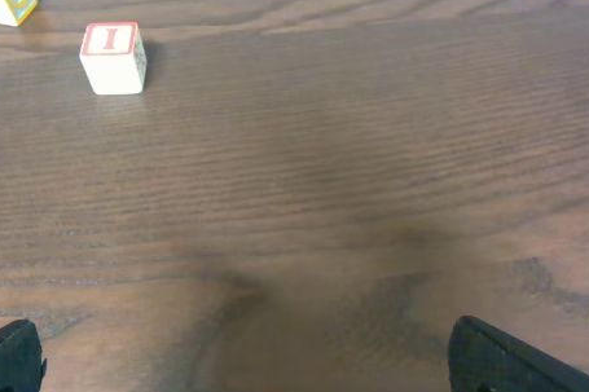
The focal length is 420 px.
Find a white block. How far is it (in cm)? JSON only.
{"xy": [114, 58], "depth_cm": 23.5}
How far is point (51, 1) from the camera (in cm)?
31.0
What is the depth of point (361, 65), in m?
0.270
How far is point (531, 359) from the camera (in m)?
0.072
